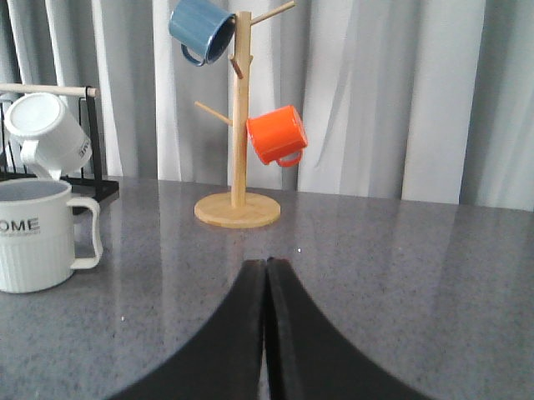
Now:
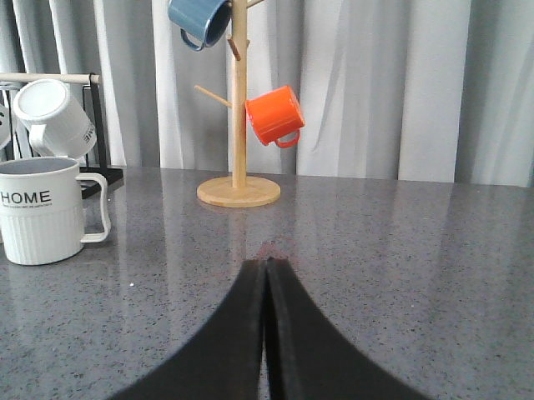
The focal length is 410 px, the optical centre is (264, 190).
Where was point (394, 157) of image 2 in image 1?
[397, 175]
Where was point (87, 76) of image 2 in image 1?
[83, 89]
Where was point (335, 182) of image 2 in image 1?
[337, 201]
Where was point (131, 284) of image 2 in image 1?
[122, 318]
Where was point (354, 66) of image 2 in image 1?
[359, 83]
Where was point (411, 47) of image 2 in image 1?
[418, 65]
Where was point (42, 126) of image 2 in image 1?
[35, 142]
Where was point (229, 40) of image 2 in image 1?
[232, 60]
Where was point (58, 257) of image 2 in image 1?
[47, 284]
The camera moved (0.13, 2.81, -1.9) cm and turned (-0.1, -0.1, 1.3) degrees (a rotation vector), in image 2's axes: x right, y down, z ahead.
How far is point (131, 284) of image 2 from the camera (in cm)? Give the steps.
Same point in image 1: (122, 318)
Lens distortion: small
Without the rotation = (122, 318) rotated by (0.1, 0.1, -1.3) degrees = (126, 320)
Disparity in y = 320 - 284 = 36 px
Pixels from centre = 320 - 190 = 130 px
Depth = (focal length * move down - pixels from centre * move ahead) / disparity = (410 * 2.81 - 130 * (-1.9)) / 36 = (1152.1 - (-247)) / 36 = 1399.1 / 36 = 38.9 cm
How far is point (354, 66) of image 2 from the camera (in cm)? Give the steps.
Same point in image 1: (359, 83)
Lens distortion: small
Without the rotation = (359, 83) rotated by (0.1, 0.1, -1.3) degrees = (357, 80)
Disparity in y = 80 - 66 = 14 px
Pixels from centre = 80 - 190 = -110 px
Depth = (focal length * move down - pixels from centre * move ahead) / disparity = (410 * 2.81 - (-110) * (-1.9)) / 14 = (1152.1 - 209) / 14 = 943.1 / 14 = 67.4 cm
